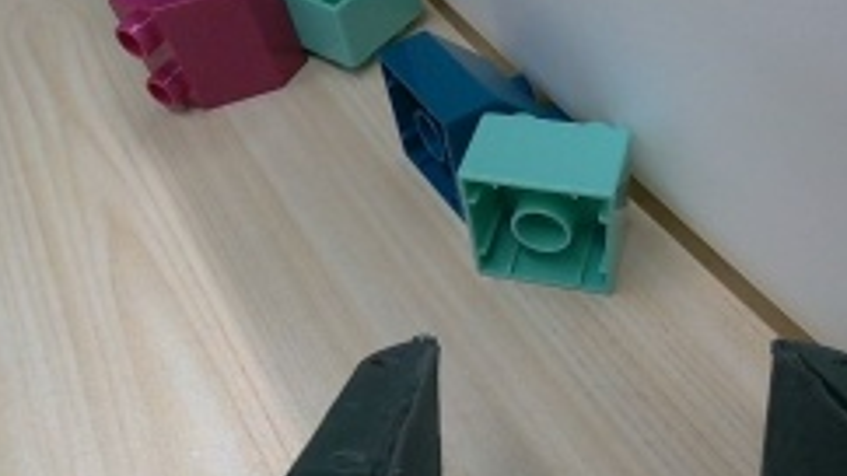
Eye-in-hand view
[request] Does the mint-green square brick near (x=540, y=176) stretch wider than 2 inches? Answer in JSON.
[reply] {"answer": false}
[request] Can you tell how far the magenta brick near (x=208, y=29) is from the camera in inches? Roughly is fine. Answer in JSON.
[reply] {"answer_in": 8}
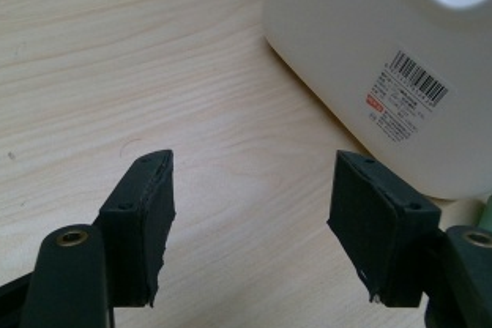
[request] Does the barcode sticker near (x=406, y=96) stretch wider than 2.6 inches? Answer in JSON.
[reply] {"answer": false}
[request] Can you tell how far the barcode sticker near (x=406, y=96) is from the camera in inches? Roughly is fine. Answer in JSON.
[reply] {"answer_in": 5}
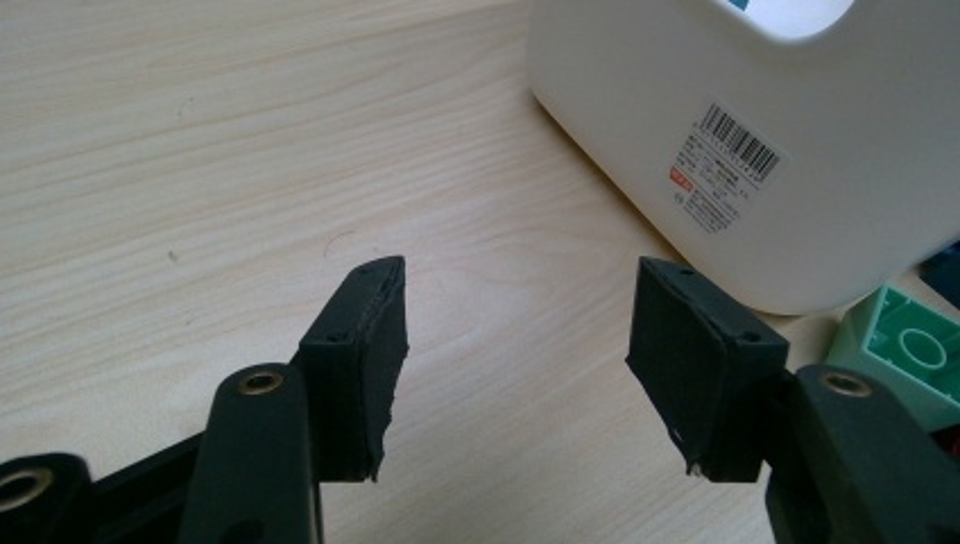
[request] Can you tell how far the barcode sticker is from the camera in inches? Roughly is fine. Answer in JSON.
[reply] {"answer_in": 6}
